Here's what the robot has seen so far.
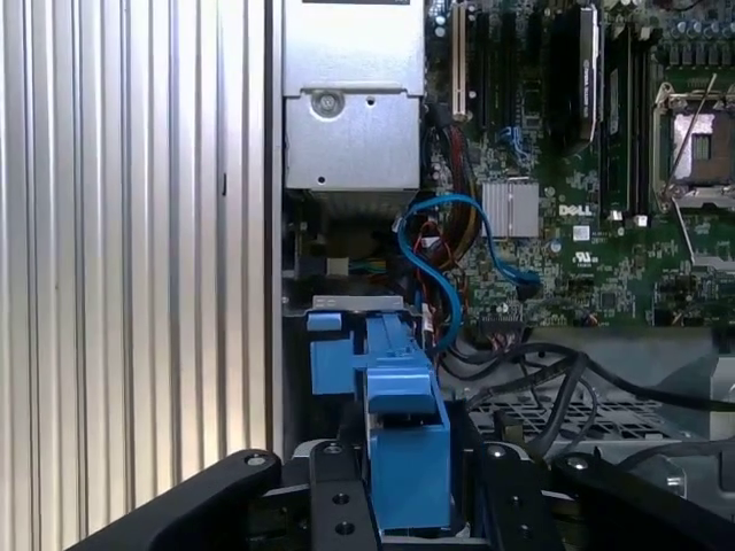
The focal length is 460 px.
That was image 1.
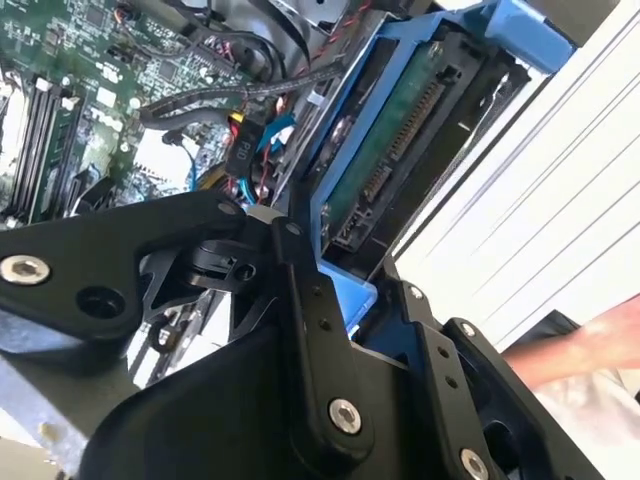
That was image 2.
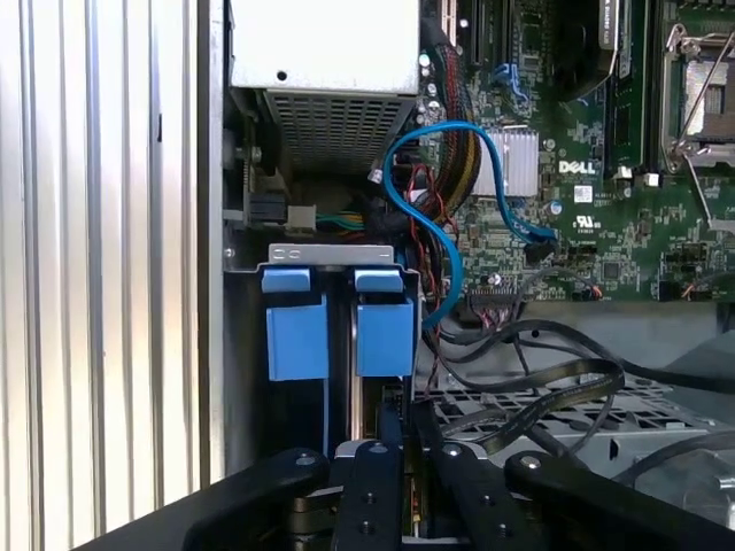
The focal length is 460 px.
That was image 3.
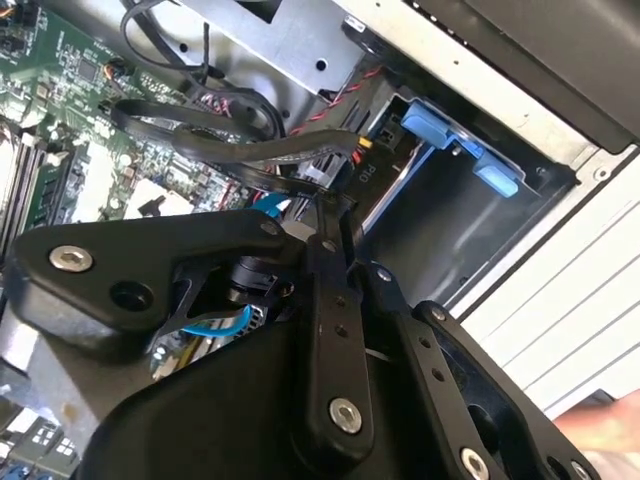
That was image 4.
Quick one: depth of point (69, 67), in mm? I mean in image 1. 366
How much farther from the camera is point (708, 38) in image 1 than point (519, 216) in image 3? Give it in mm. 48
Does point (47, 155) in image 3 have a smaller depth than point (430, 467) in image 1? no
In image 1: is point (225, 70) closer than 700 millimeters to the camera yes
